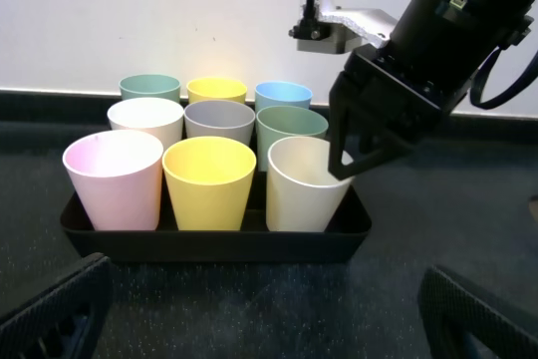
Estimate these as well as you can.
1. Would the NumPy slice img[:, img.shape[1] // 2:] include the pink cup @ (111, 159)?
no
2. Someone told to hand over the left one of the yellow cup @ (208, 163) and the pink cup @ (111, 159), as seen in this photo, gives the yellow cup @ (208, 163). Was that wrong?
yes
